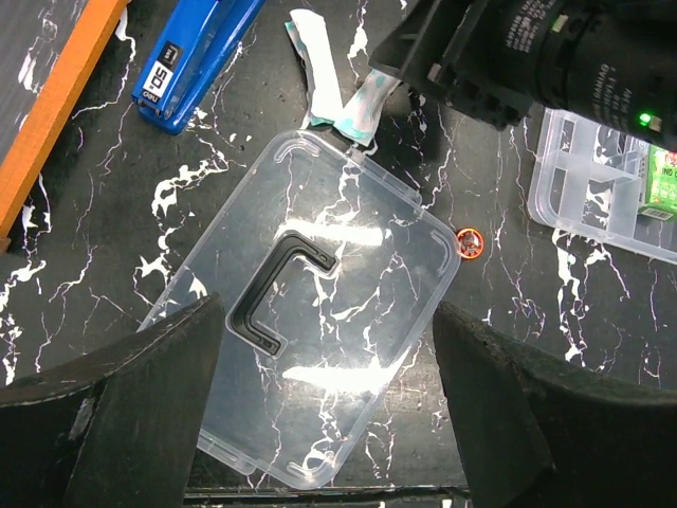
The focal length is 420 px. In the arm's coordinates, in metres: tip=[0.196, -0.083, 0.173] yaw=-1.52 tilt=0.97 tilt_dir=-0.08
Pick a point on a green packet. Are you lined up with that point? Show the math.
Green packet: at (659, 171)
Where the gripper would land if it went straight down: (289, 300)
Offset right in the image ~ 0.302 m
Offset up in the image ~ 0.107 m
Image right, in the arm's axes = (cos(yaw), sin(yaw)) = (cos(-1.52), sin(-1.52)) = (0.051, -0.999)
Image up, in the arm's axes = (-sin(yaw), cos(yaw)) = (0.999, 0.051)
Move = offset right * image right + offset up * image up = 0.302 * (0.051, -0.999) + 0.107 * (0.999, 0.051) = (0.122, -0.296) m
Goal = tip + move = (0.196, -0.083) + (0.122, -0.296) = (0.318, -0.379) m
Distance to move = sqrt(0.122**2 + (-0.296)**2) = 0.320 m
Lined up (within 0.02 m)? 0.320 >= 0.02, so no
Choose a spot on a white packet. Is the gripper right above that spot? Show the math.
White packet: at (361, 115)
Where the gripper would land if it went straight down: (289, 300)
Offset right in the image ~ 0.052 m
Offset up in the image ~ 0.143 m
Image right, in the arm's axes = (cos(yaw), sin(yaw)) = (cos(-1.52), sin(-1.52)) = (0.051, -0.999)
Image up, in the arm's axes = (-sin(yaw), cos(yaw)) = (0.999, 0.051)
Move = offset right * image right + offset up * image up = 0.052 * (0.051, -0.999) + 0.143 * (0.999, 0.051) = (0.146, -0.045) m
Goal = tip + move = (0.196, -0.083) + (0.146, -0.045) = (0.342, -0.128) m
Distance to move = sqrt(0.146**2 + (-0.045)**2) = 0.153 m
Lined up (within 0.02 m)? 0.153 >= 0.02, so no
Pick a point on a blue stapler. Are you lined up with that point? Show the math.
Blue stapler: at (201, 36)
Where the gripper would land if it went straight down: (289, 300)
Offset right in the image ~ -0.064 m
Offset up in the image ~ 0.170 m
Image right, in the arm's axes = (cos(yaw), sin(yaw)) = (cos(-1.52), sin(-1.52)) = (0.051, -0.999)
Image up, in the arm's axes = (-sin(yaw), cos(yaw)) = (0.999, 0.051)
Move = offset right * image right + offset up * image up = -0.064 * (0.051, -0.999) + 0.170 * (0.999, 0.051) = (0.167, 0.073) m
Goal = tip + move = (0.196, -0.083) + (0.167, 0.073) = (0.363, -0.010) m
Distance to move = sqrt(0.167**2 + 0.073**2) = 0.182 m
Lined up (within 0.02 m)? 0.182 >= 0.02, so no
